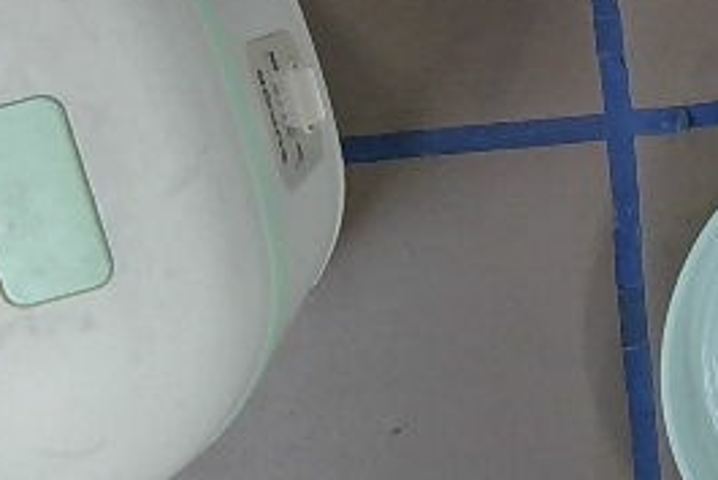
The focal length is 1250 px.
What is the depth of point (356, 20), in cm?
45.8
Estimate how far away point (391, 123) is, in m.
0.463
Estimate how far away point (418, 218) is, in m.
0.468
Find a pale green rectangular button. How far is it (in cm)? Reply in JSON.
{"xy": [20, 153], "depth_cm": 27.8}
